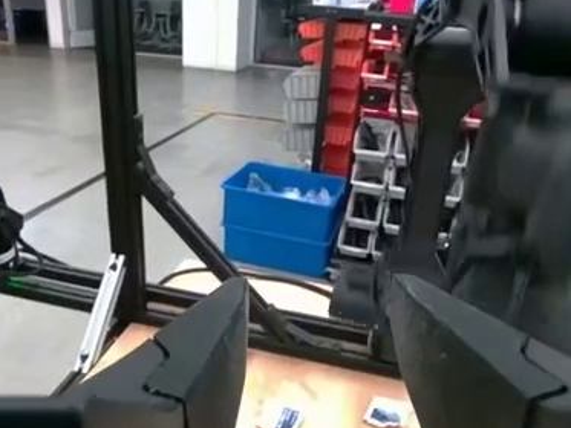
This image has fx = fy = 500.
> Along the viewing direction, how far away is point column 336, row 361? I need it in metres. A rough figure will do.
Around 0.64 metres.
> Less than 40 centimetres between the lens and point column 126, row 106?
No.
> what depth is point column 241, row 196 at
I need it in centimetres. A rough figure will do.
Around 252 centimetres.
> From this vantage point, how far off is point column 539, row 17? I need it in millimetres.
Around 236 millimetres.
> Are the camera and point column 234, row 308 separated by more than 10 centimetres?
No.
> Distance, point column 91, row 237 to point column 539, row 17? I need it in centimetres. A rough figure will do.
Around 285 centimetres.
